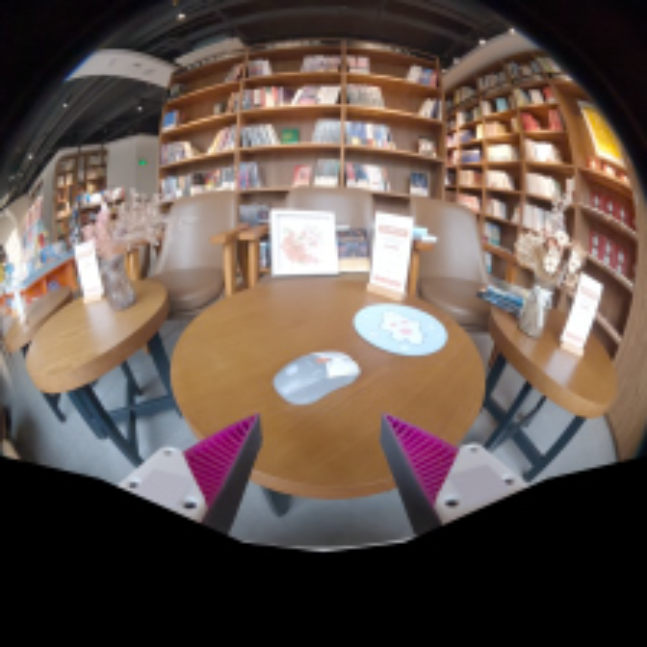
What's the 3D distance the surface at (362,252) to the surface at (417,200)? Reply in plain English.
Close to 45.5 centimeters.
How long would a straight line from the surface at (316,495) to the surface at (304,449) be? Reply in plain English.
About 5.8 centimeters, straight-line.
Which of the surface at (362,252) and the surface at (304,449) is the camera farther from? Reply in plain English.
The surface at (362,252) is more distant.
